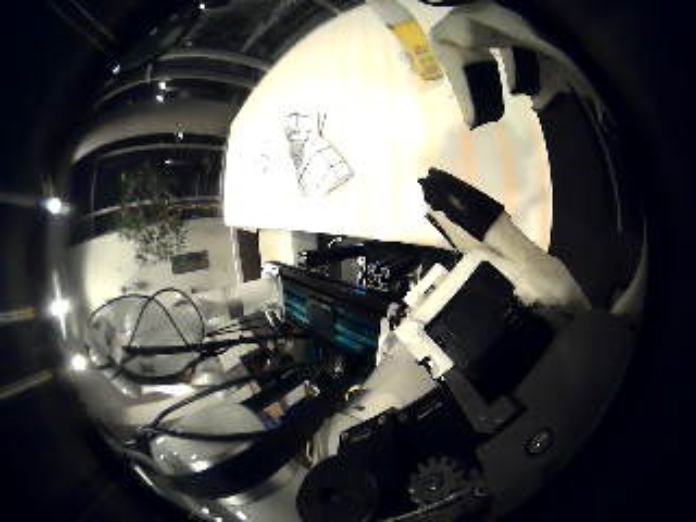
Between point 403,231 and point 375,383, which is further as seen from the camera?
point 403,231

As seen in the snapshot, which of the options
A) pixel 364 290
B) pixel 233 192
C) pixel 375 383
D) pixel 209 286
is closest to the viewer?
pixel 375 383

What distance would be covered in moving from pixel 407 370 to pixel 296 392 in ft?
8.962

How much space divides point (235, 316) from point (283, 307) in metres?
0.149

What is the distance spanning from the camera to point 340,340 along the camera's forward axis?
360 mm

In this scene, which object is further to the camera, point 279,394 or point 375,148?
point 279,394

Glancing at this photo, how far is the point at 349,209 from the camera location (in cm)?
36.0

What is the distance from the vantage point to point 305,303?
41.3cm

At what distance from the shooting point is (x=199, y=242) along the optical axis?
7.533 ft

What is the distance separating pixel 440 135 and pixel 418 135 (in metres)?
0.040

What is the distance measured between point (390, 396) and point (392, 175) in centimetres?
33.9

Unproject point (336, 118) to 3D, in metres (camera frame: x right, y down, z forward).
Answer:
(-0.025, -0.357, 0.346)

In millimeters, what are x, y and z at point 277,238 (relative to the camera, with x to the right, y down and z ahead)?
(-530, -147, 1223)

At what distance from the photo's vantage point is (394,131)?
26.5 cm

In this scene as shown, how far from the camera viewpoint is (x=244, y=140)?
78.8 cm

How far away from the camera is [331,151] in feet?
1.096

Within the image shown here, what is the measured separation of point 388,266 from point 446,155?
0.747ft

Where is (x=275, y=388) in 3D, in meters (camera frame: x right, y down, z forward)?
(-0.243, 0.451, 0.445)

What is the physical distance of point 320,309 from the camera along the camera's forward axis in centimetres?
37.1

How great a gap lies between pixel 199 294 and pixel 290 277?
261mm

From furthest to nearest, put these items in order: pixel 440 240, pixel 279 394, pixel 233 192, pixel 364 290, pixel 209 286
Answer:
pixel 209 286
pixel 233 192
pixel 279 394
pixel 364 290
pixel 440 240

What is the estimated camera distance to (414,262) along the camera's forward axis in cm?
43.2

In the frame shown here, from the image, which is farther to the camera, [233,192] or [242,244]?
[242,244]
